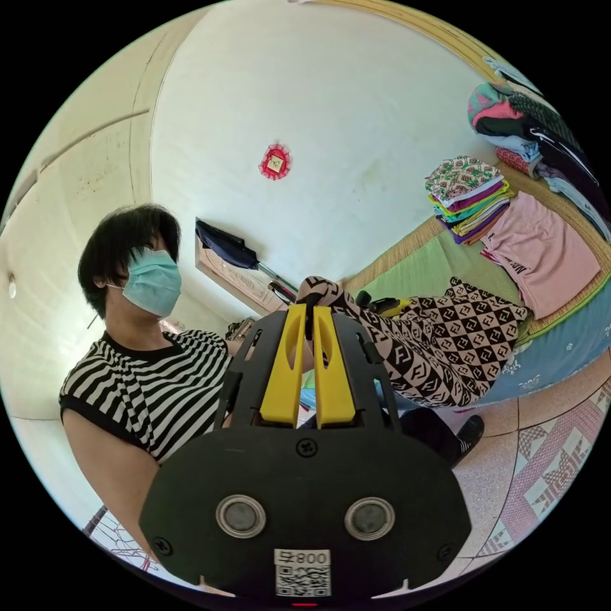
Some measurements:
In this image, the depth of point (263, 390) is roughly 0.066 m.
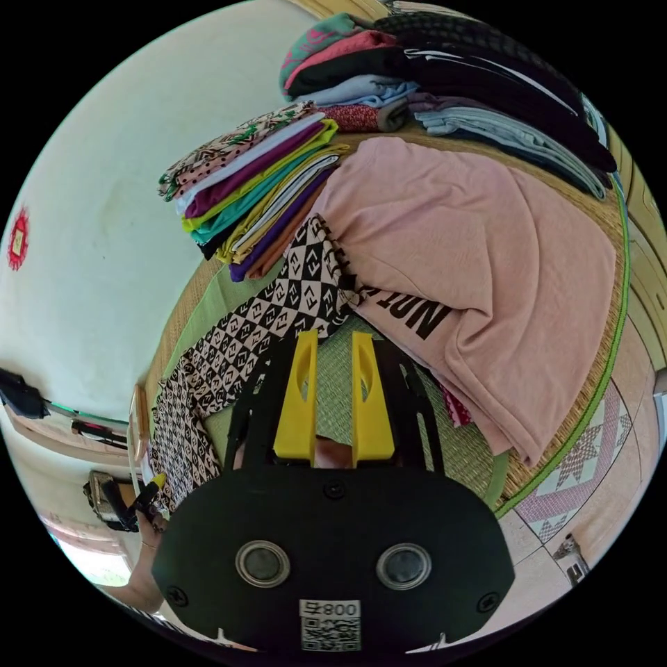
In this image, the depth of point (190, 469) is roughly 0.363 m.
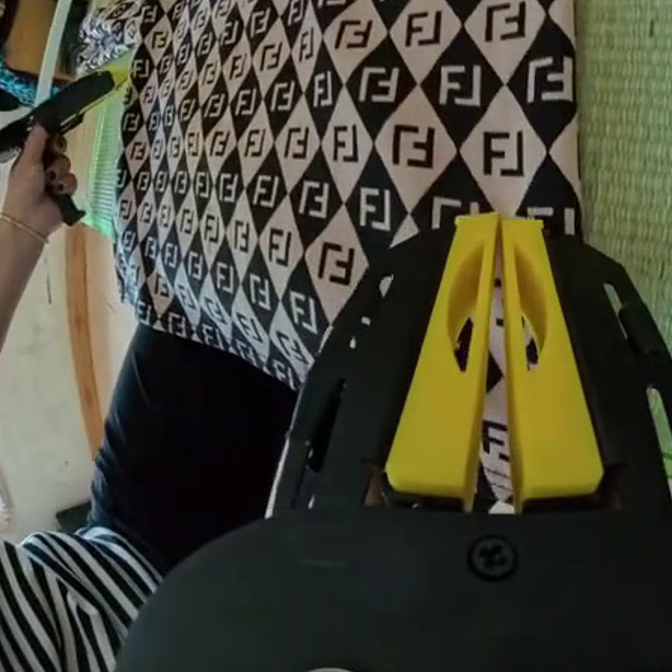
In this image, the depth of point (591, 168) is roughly 0.152 m.
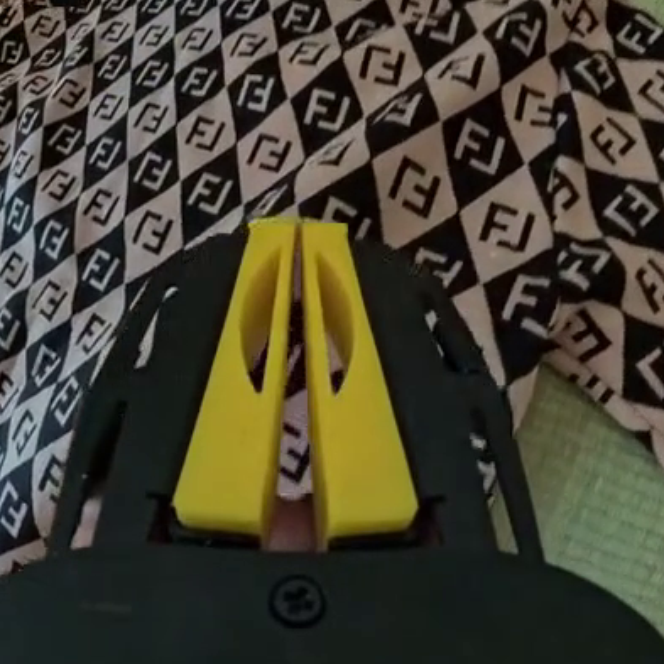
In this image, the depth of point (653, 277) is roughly 0.212 m.
